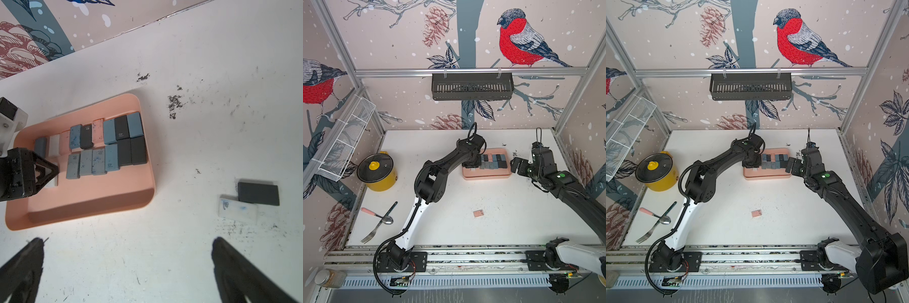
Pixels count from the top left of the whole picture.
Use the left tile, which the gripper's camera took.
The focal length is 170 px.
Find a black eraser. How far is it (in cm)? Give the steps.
Location: (258, 193)
Opposite edges: (257, 203), (259, 182)
Size in pixels = sqrt((259 - 257)**2 + (203 - 182)**2) = 21 px
Actual size ~ 2.7 cm
Depth = focal length * actual size / size in pixels = 170 * 2.7 / 21 = 21.9 cm
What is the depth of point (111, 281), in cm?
25.6
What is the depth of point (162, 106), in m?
0.323
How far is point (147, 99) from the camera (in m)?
0.338
